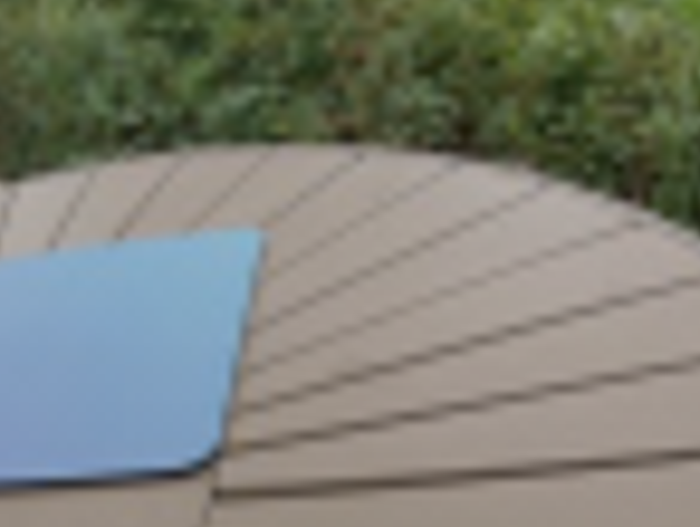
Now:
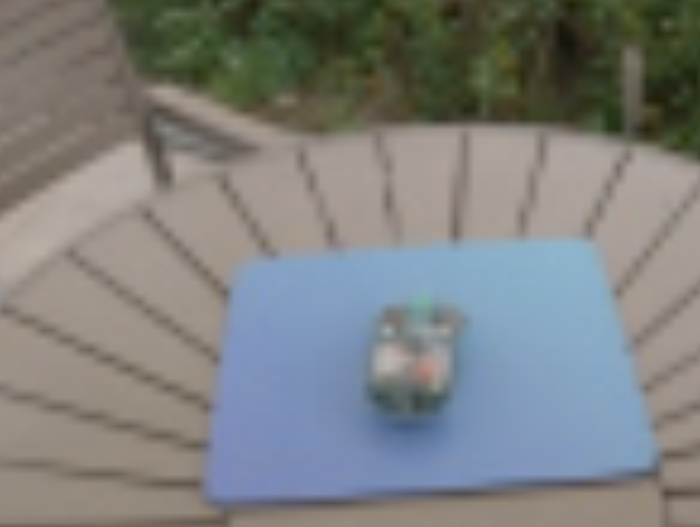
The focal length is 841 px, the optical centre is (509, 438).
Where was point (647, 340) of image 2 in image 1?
[279, 321]
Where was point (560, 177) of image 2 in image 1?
[270, 178]
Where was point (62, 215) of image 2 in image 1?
out of view
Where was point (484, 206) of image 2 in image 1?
[165, 208]
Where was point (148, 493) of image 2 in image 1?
out of view
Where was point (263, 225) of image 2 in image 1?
out of view
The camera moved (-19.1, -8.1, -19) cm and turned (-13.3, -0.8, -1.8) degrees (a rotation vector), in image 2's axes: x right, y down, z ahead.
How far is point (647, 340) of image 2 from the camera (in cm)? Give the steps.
Match in image 1: (279, 321)
Lens distortion: too large to triangulate
Depth by eye ~ 55.4 cm
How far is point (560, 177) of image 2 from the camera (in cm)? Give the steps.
Match in image 1: (270, 178)
Lens distortion: too large to triangulate
Depth by eye ~ 67.2 cm
